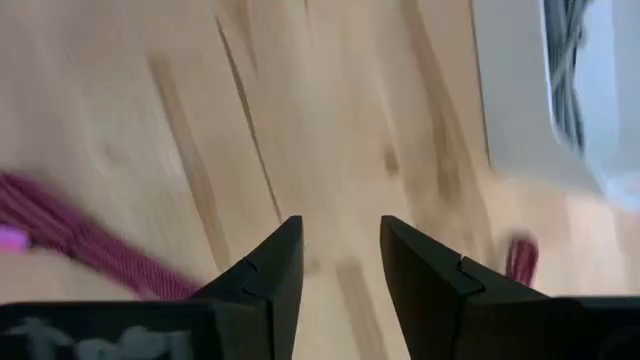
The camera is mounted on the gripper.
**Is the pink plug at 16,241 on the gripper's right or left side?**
Left

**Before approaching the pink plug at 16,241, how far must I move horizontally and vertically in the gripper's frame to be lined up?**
158 mm to the left, 29 mm down

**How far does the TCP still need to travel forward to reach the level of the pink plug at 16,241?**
40 mm

